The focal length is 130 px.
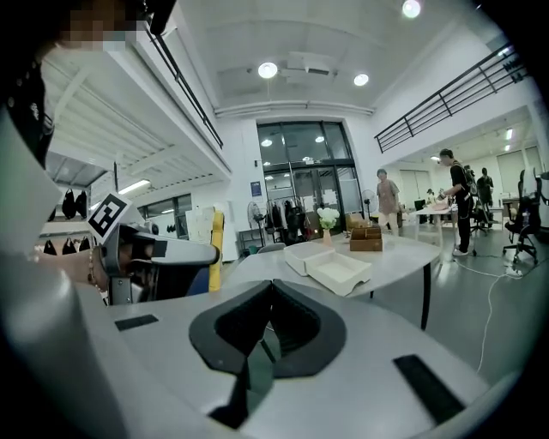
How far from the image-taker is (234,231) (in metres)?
3.387

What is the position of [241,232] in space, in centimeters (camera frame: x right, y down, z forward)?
(-98.5, 47.9, 373.8)

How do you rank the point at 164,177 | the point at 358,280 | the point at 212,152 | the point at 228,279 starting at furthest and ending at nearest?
the point at 164,177 → the point at 212,152 → the point at 228,279 → the point at 358,280

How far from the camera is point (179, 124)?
125.2cm

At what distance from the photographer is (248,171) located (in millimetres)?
3838

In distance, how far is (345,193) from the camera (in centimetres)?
431.5

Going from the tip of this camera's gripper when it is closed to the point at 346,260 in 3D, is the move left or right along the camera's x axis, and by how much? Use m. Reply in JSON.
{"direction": "right", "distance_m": 0.326}

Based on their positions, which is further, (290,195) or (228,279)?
(290,195)

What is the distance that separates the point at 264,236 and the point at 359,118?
19.669 ft

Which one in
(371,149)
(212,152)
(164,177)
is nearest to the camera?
(212,152)

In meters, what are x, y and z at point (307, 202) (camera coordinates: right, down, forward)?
(1.090, -0.462, 4.225)

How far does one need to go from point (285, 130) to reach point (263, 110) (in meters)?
1.076

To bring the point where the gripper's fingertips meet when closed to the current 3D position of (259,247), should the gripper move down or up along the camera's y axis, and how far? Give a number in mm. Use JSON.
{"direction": "down", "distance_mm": 813}

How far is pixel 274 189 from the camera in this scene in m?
4.176

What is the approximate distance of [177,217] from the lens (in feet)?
12.859

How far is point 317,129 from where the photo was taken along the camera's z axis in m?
4.385

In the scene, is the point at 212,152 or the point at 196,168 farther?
the point at 196,168

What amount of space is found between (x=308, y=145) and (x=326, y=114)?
4.896 feet

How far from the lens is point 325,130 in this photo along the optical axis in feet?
14.354

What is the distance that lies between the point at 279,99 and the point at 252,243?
16.146 feet

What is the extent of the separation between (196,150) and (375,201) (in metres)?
5.170

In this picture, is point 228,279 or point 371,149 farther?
point 371,149

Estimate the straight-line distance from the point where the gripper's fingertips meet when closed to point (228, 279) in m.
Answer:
0.646

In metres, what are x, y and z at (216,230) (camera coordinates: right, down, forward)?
(-0.084, 0.020, 0.176)

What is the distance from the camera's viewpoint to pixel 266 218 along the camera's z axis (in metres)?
3.802

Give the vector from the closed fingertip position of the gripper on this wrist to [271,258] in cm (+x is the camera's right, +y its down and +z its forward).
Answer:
(-1.7, 24.6, 79.1)

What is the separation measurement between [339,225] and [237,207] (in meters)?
3.482
